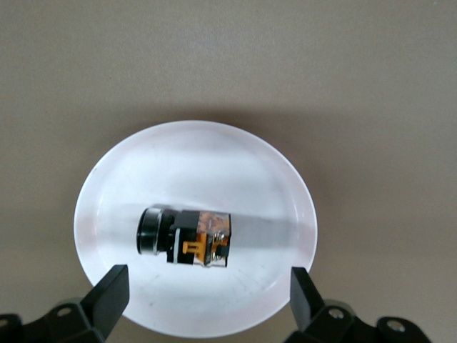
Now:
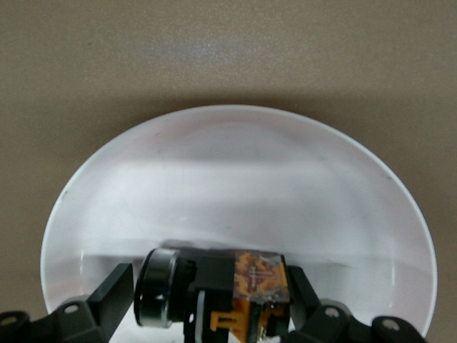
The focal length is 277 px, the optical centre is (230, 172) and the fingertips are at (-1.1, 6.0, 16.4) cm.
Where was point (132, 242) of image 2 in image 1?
[132, 205]
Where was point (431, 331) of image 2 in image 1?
[313, 268]
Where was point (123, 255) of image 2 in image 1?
[126, 214]
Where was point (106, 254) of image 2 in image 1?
[114, 213]
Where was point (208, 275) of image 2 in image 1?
[182, 221]
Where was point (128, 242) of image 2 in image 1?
[130, 205]
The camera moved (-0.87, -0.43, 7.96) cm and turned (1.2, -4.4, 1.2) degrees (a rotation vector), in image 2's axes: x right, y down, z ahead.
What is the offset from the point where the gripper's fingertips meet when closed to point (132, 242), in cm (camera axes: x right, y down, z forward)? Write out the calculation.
Match in image 1: (132, 205)
Lens distortion: small
Corrected for the turn = (132, 205) rotated by (-1.2, 4.4, -1.2) degrees = (156, 212)
Disparity in y = 212 − 242 = -30 px
Pixels from centre = 212 − 172 = 40 px
Depth = (focal length × move down − pixels from centre × move ahead) / disparity = (277 × (-0.43) − 40 × 7.96) / (-30) = (-119.11 − 318.4) / (-30) = -437.51 / (-30) = 14.6 cm
Right of the camera = (x − centre x) × depth / focal length = (132 − 230) × 14.6 / 277 = -5.2 cm
Down from the camera = (y − centre y) × depth / focal length = (242 − 172) × 14.6 / 277 = 3.7 cm
Offset = (right, down, depth) − fingertips = (-5.2, 3.7, 14.6) − (-1.1, 6.0, 16.4) = (-4.1, -2.3, -1.8) cm
Is that point where the fingertips would close? no
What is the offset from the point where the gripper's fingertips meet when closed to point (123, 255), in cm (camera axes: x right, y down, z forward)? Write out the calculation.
Match in image 1: (126, 214)
Lens distortion: small
Corrected for the turn = (126, 214) rotated by (-1.2, 4.4, -1.2) degrees = (150, 221)
Disparity in y = 221 − 255 = -34 px
Pixels from centre = 221 − 172 = 49 px
Depth = (focal length × move down − pixels from centre × move ahead) / disparity = (277 × (-0.43) − 49 × 7.96) / (-34) = (-119.11 − 390.04) / (-34) = -509.15 / (-34) = 15.0 cm
Right of the camera = (x − centre x) × depth / focal length = (123 − 230) × 15.0 / 277 = -5.8 cm
Down from the camera = (y − centre y) × depth / focal length = (255 − 172) × 15.0 / 277 = 4.5 cm
Offset = (right, down, depth) − fingertips = (-5.8, 4.5, 15.0) − (-1.1, 6.0, 16.4) = (-4.7, -1.5, -1.4) cm
Is that point where the fingertips would close? maybe
